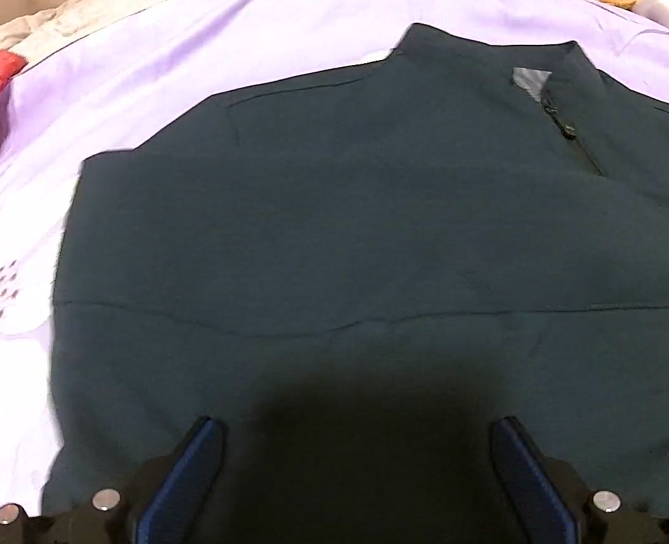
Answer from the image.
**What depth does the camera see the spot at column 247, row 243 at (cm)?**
approximately 14.2 cm

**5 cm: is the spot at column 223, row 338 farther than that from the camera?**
yes

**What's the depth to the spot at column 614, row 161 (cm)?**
approximately 18.6 cm

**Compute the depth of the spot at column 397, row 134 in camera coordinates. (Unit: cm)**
approximately 19.0 cm

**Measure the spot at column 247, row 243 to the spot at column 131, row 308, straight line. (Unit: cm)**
approximately 4.8 cm

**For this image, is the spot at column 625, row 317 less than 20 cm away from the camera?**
yes

